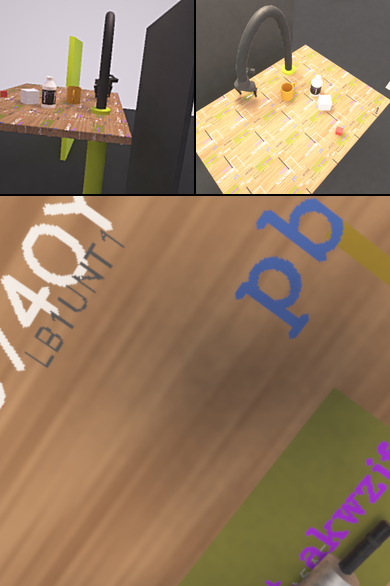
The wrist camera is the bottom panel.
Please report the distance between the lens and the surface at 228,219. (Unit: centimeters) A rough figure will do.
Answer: Estimated at 11 centimeters.
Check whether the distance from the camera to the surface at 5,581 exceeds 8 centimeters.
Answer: yes
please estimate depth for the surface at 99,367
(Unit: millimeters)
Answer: I'd say 122 millimeters.
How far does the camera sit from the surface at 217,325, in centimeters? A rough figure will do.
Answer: That's 12 centimeters.
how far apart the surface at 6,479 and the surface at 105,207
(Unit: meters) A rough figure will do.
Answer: About 0.06 meters apart.
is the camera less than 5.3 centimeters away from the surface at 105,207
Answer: no
